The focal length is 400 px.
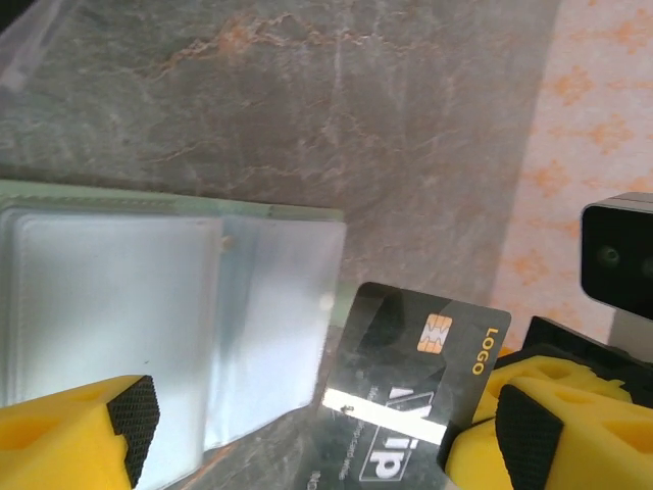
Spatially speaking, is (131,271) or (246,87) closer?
(131,271)

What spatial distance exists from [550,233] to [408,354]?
60.2 centimetres

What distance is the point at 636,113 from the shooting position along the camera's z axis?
1.834ft

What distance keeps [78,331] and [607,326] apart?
681mm

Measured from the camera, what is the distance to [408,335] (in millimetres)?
112

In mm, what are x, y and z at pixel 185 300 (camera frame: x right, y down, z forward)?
(-44, 18, 131)

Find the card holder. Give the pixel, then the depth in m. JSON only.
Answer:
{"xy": [153, 296], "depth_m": 0.121}

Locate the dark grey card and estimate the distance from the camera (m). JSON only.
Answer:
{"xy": [418, 393], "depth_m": 0.117}

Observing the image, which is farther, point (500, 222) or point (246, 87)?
point (500, 222)

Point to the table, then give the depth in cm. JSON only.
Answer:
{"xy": [408, 123], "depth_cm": 25.5}

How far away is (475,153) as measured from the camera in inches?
15.19

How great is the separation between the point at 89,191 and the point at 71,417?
6.2cm

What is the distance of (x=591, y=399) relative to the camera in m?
0.077

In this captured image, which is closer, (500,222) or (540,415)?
(540,415)

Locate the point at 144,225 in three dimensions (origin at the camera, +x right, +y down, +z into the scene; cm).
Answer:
(-5.1, -0.6, 11.5)

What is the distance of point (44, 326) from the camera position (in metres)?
0.100

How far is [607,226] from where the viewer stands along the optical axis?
6.11 inches

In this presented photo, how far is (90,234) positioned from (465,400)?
11.6cm

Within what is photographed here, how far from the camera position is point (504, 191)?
0.524 m

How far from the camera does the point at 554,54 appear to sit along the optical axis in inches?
24.05
